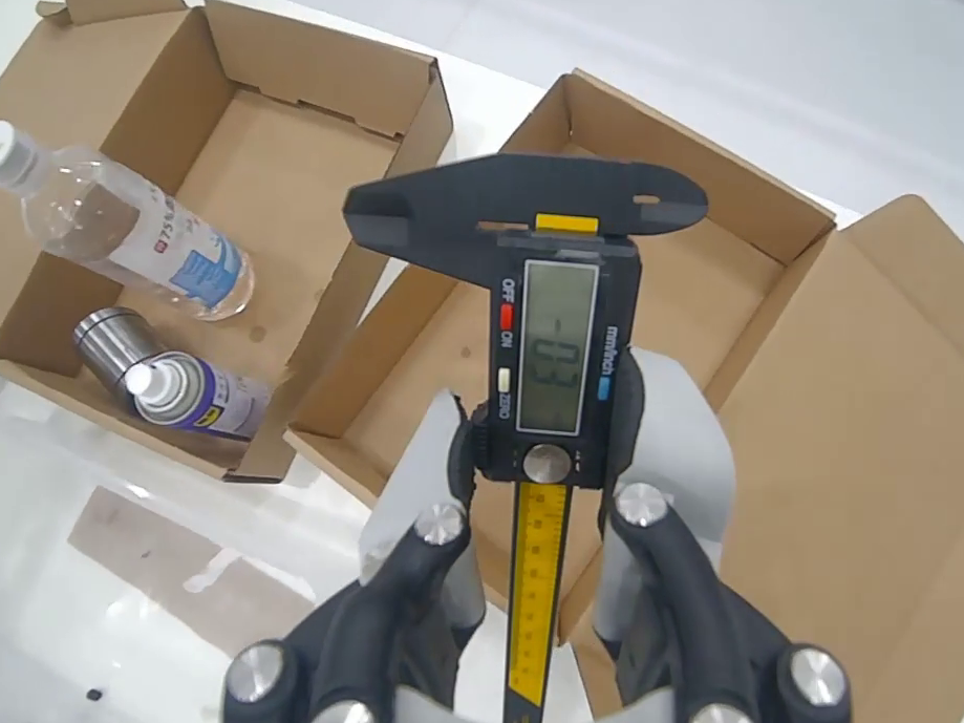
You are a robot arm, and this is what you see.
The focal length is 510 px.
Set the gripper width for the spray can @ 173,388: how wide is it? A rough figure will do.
around 42 mm
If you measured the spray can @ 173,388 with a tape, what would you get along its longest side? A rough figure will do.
around 83 mm
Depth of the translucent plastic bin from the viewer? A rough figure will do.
around 349 mm
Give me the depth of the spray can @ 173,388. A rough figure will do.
around 275 mm
